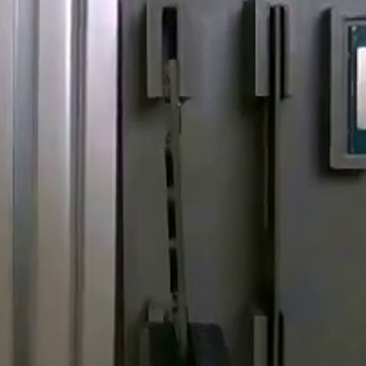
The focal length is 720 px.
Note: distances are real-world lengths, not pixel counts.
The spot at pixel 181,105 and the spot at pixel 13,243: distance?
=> 8.3 centimetres.
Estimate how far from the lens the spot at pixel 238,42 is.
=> 26.3 centimetres.
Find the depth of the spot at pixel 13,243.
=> 27.2 centimetres.
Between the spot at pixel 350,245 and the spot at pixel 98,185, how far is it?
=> 9.7 centimetres.
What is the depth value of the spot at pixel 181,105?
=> 26.2 centimetres.
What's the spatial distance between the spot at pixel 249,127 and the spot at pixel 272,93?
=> 2.9 centimetres.
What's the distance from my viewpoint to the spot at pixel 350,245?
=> 27.3 centimetres.
